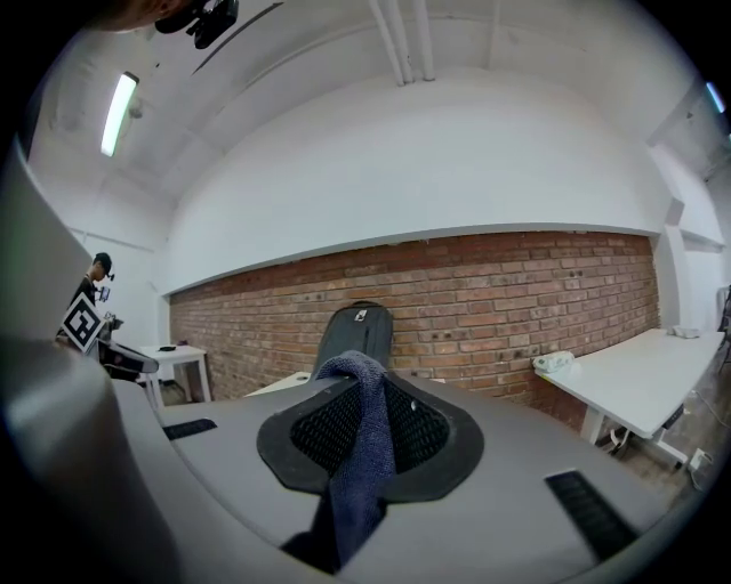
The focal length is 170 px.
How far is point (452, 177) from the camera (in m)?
0.660
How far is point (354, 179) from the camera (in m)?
0.789
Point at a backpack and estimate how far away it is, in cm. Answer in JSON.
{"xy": [356, 327], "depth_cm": 70.2}
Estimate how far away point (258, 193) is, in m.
1.001
